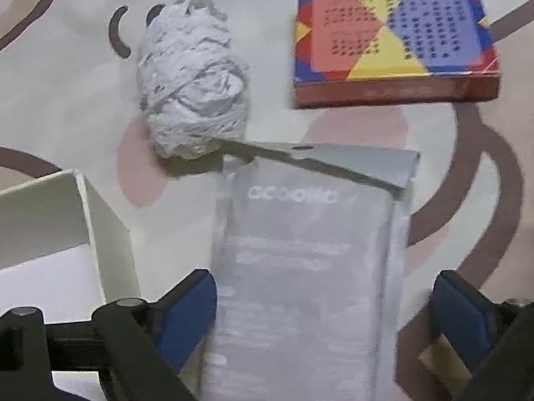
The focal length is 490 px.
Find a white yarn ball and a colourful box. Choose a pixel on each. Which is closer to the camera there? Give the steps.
White yarn ball: pixel (193, 98), depth ≈ 18.6 cm
Colourful box: pixel (366, 42), depth ≈ 20.9 cm
Compare the depths: 18.6 < 20.9
Closer to the camera: white yarn ball
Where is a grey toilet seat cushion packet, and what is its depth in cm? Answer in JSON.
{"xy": [312, 224], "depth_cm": 16.4}
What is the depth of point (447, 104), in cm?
20.8
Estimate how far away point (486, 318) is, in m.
0.11
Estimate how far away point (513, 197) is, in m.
0.19
